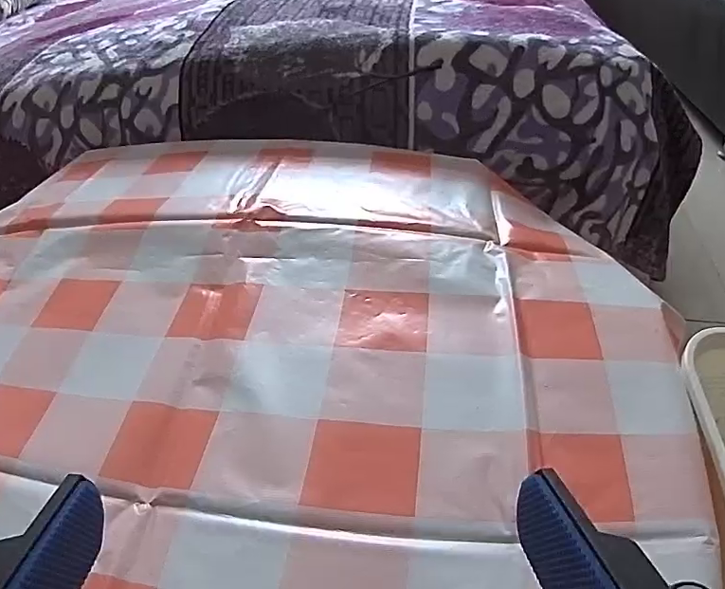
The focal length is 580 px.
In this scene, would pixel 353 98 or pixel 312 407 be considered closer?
pixel 312 407

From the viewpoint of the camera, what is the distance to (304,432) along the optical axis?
0.307 meters

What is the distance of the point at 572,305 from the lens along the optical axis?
1.250 ft

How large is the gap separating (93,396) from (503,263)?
29.4 cm

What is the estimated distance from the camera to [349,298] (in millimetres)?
392

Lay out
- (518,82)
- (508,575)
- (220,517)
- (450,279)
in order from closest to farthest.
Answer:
(508,575)
(220,517)
(450,279)
(518,82)

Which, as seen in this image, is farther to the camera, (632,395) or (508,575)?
(632,395)

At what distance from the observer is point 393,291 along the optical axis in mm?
396

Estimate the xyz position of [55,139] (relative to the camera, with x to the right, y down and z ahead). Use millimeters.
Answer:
(-392, -206, 663)

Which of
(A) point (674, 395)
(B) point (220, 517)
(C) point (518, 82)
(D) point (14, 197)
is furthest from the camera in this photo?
(D) point (14, 197)

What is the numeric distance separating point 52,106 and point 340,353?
55.6 cm

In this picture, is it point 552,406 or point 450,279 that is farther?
point 450,279

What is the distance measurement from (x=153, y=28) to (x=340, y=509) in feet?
2.331

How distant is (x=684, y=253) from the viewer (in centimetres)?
88.1

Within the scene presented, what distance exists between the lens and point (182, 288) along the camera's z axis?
405 mm

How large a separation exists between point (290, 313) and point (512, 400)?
15.4 cm

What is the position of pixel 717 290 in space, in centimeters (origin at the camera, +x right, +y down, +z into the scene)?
(56.6, -1.4, 80.5)

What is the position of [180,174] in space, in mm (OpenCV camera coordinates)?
(-173, -117, 535)

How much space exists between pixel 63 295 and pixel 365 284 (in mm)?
229

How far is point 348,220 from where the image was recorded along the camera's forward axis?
17.89 inches

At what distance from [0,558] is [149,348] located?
0.990ft

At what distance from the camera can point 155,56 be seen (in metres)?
0.642

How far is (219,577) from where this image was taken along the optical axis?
0.788 feet
